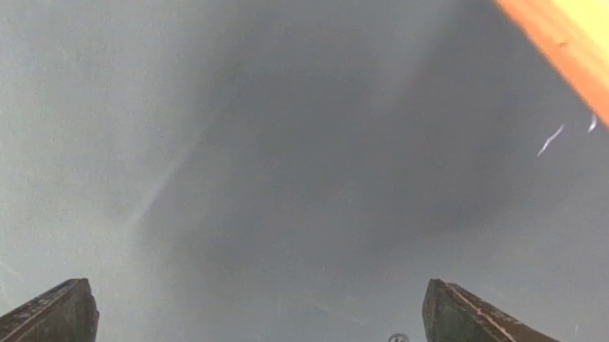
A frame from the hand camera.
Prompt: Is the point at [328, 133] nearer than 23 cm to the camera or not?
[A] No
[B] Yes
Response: [B] Yes

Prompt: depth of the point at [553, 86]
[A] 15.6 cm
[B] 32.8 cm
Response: [A] 15.6 cm

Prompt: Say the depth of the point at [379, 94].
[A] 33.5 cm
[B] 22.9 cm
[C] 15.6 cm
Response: [C] 15.6 cm

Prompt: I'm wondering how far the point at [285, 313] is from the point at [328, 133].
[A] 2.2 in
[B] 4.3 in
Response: [A] 2.2 in

